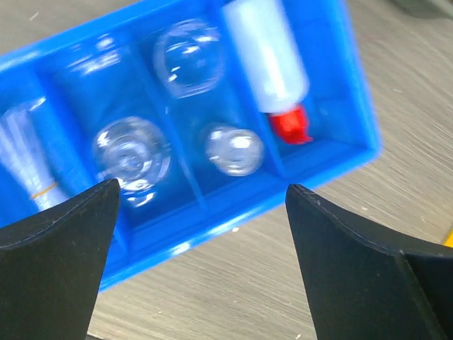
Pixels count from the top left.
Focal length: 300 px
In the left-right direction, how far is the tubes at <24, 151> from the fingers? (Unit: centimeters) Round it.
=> left by 16 cm
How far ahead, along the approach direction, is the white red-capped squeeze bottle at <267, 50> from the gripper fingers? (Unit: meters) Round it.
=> approximately 0.16 m
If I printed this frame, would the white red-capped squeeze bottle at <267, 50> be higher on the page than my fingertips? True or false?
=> true
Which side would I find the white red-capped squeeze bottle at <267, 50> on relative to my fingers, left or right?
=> right
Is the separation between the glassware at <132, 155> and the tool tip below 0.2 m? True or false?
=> true
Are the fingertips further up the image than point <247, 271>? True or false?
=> true
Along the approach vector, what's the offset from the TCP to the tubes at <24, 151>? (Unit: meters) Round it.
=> approximately 0.10 m
